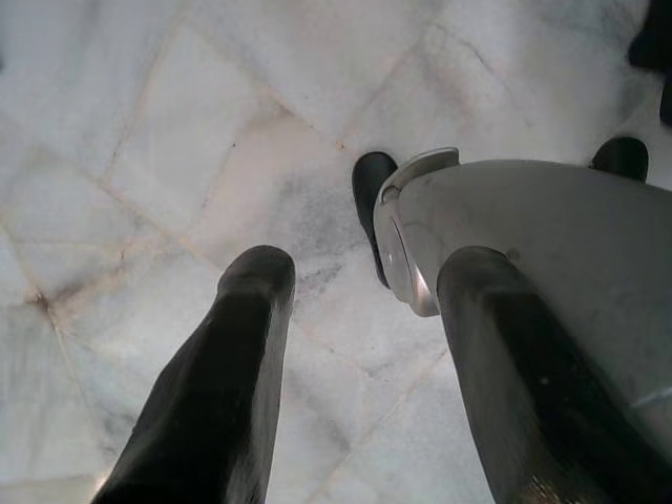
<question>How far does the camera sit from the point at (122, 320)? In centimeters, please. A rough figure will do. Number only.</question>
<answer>66</answer>
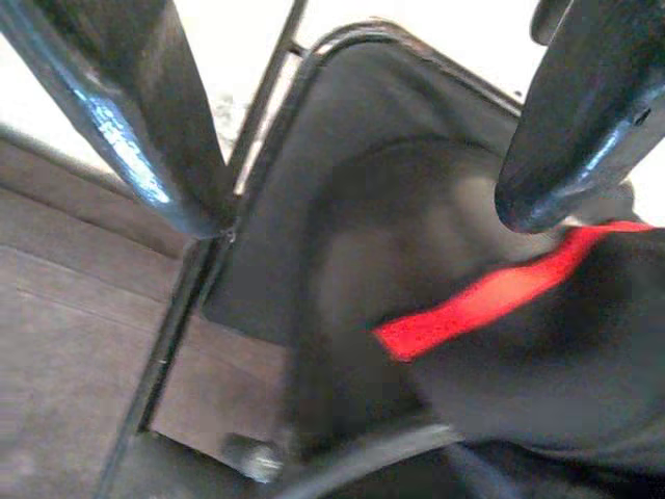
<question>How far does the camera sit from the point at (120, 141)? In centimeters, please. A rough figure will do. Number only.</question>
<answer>6</answer>
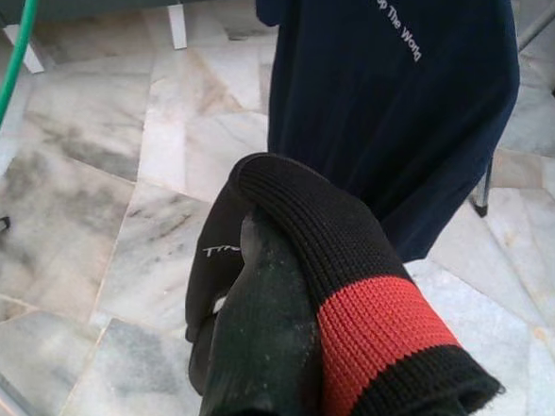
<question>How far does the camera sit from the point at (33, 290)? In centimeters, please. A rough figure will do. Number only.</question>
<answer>80</answer>
